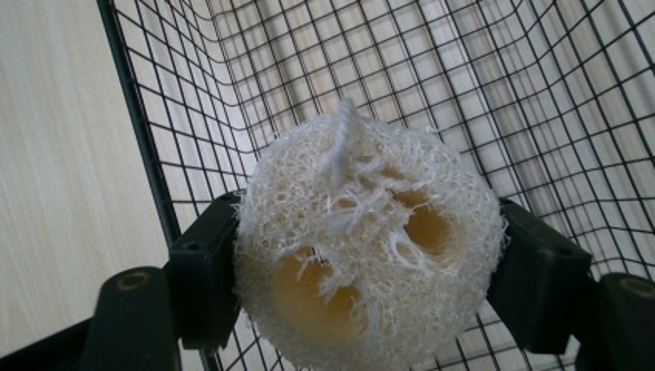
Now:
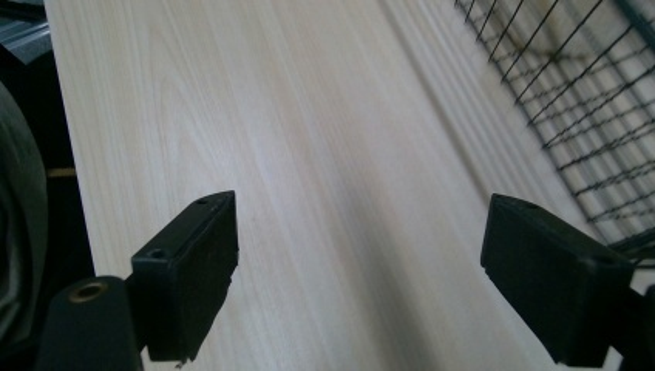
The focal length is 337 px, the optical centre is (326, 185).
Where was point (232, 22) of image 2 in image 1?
[56, 178]
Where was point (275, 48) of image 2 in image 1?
[96, 216]
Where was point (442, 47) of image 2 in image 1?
hidden
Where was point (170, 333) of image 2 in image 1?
on the gripper
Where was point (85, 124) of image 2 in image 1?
out of view
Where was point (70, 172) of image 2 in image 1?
out of view
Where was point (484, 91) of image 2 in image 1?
hidden
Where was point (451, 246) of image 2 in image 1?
out of view
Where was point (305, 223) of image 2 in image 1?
out of view
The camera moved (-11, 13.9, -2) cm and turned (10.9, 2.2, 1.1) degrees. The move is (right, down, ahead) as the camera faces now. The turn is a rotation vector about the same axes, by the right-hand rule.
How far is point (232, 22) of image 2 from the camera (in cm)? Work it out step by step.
Match in image 1: (56, 178)
Lens distortion: small
With the camera's turn undone = (56, 178) rotated by (-10.9, -2.2, -1.1) degrees = (30, 249)
Disparity in y = 249 - 22 = 227 px
Pixels from centre = 249 - 185 = 64 px
Depth = (focal length * move down - pixels from centre * move ahead) / disparity = (337 * 13.9 - 64 * (-2)) / 227 = (4684.3 - (-128)) / 227 = 4812.3 / 227 = 21.2 cm
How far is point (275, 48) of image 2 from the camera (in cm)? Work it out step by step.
Match in image 1: (96, 216)
Lens distortion: small
With the camera's turn undone = (96, 216) rotated by (-10.9, -2.2, -1.1) degrees = (68, 289)
Disparity in y = 289 - 48 = 241 px
Pixels from centre = 289 - 185 = 104 px
Depth = (focal length * move down - pixels from centre * move ahead) / disparity = (337 * 13.9 - 104 * (-2)) / 241 = (4684.3 - (-208)) / 241 = 4892.3 / 241 = 20.3 cm
